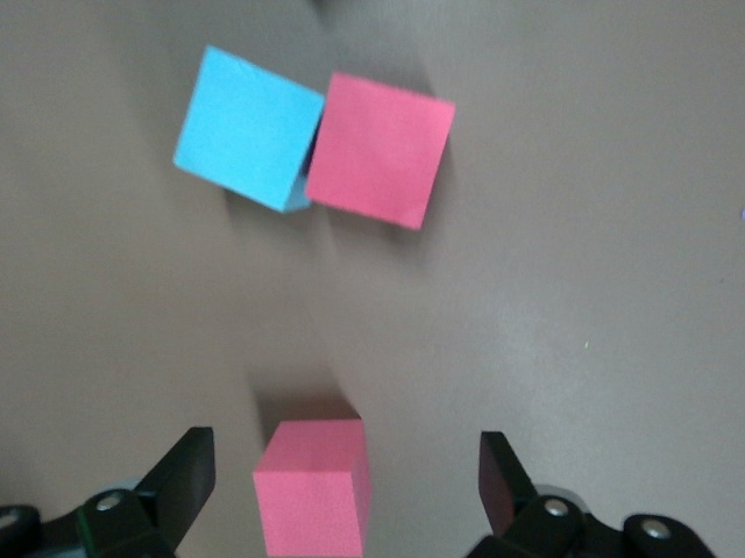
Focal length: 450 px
Question: Need depth of the pink cube near (381, 133) from the camera.
[a] 33 mm [b] 113 mm [c] 61 mm [d] 210 mm
Answer: [d] 210 mm

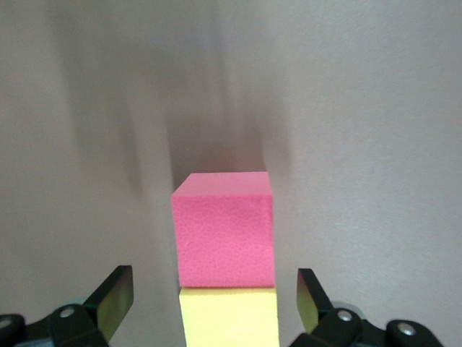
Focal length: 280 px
Question: Need depth of the pink cube near (221, 209) from the camera.
[a] 84 mm [b] 160 mm
Answer: [b] 160 mm

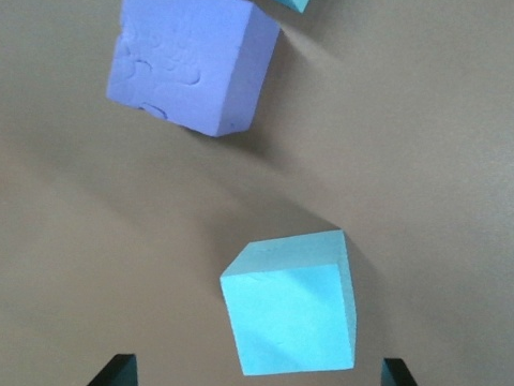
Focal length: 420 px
Question: Need depth of the light blue block near (288, 293) from the camera.
[a] 99 mm [b] 47 mm [c] 436 mm [d] 207 mm
Answer: [d] 207 mm

